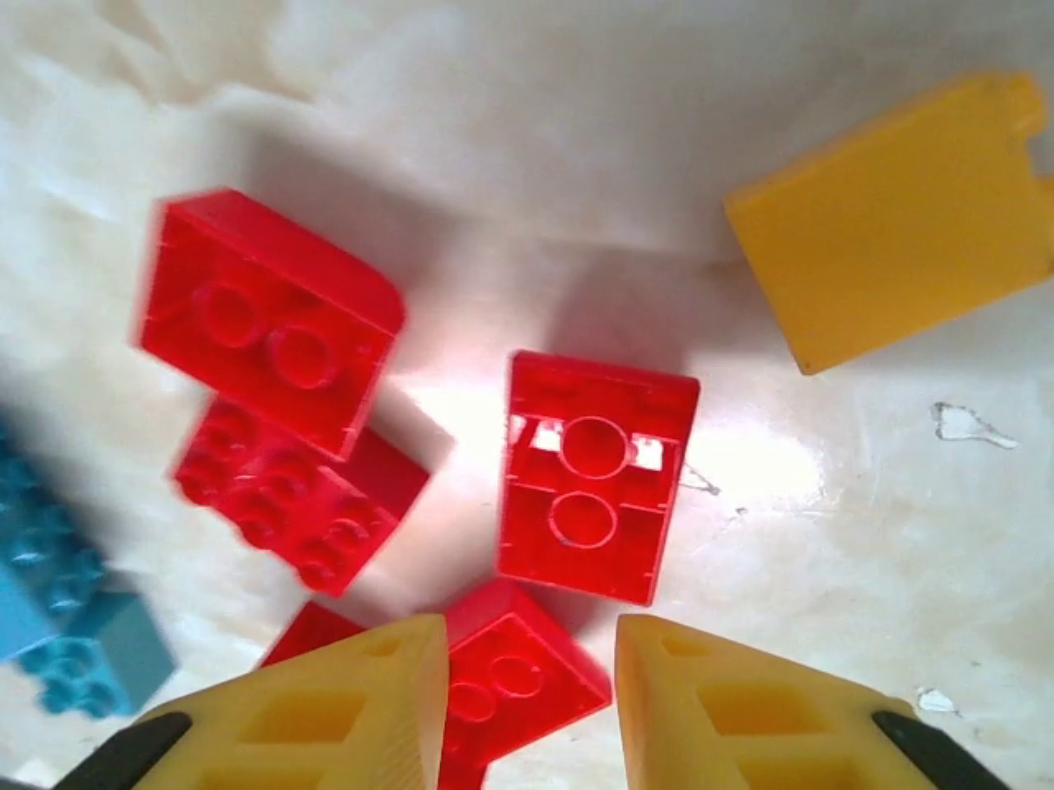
Edge to edge, the upturned red brick at x=592, y=478 spans 3.1 cm.
Relative to the camera, the upturned red brick at x=592, y=478 sits at a depth of 11.7 cm.
From the lens, the orange-yellow brick at x=898, y=223 is about 9.5 cm away.
The real-world distance between the orange-yellow brick at x=898, y=223 and the upturned red brick at x=592, y=478 is approximately 6.3 cm.
